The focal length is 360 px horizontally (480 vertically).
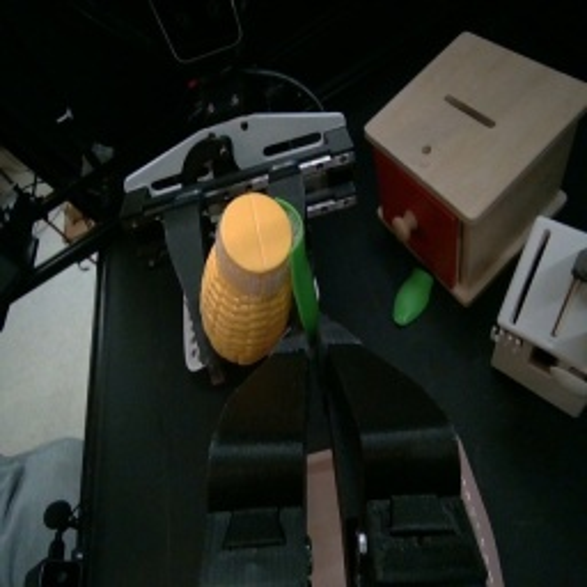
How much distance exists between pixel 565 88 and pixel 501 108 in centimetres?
5.2

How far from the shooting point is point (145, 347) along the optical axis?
54.5 cm

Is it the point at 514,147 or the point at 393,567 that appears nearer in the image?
the point at 393,567

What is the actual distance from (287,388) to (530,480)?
30.3 centimetres

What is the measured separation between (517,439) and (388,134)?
25.4cm

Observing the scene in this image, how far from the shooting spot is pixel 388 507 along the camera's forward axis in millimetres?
71

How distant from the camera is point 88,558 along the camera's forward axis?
0.414m

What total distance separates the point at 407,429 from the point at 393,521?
0.045 ft

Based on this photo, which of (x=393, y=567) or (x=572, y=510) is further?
(x=572, y=510)

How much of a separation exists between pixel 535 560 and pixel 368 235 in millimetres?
316

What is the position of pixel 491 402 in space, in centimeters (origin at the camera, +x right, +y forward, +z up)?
(18.7, 33.6, -7.6)

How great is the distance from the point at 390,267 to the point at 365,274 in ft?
0.104

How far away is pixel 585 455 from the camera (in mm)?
292

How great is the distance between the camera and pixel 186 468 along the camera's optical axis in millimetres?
423

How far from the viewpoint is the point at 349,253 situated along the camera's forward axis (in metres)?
0.487

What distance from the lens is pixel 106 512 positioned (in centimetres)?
43.4

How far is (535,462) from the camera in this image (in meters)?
0.302

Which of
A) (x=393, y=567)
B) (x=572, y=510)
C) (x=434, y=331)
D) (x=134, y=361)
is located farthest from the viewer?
(x=134, y=361)

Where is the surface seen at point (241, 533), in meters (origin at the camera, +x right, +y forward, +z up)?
(-0.010, 0.069, -0.034)

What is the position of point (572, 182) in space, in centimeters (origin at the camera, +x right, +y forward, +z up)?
(32.6, 41.6, 9.8)

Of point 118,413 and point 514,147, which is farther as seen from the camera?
point 118,413

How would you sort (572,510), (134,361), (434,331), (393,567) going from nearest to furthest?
(393,567) < (572,510) < (434,331) < (134,361)

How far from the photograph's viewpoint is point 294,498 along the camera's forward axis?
71 millimetres
